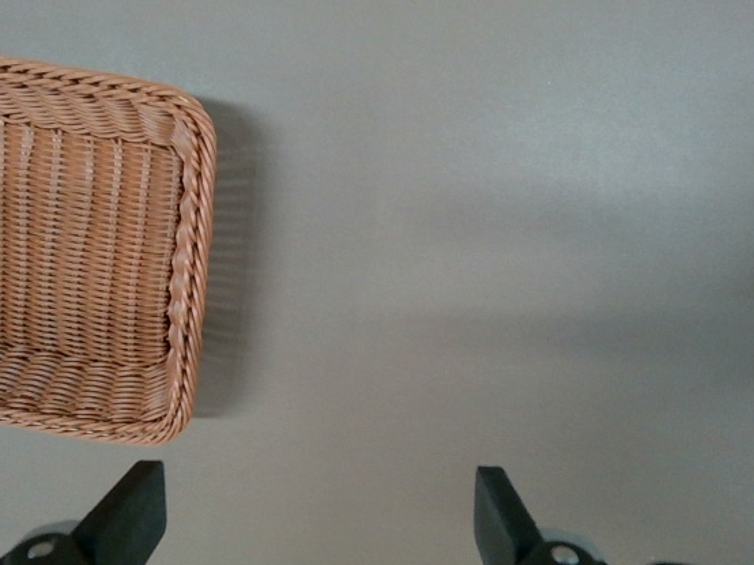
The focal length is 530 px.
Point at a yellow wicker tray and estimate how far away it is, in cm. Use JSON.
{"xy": [64, 180], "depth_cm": 38.8}
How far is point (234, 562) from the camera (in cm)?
47.0
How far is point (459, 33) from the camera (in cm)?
37.6
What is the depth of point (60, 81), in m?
0.323
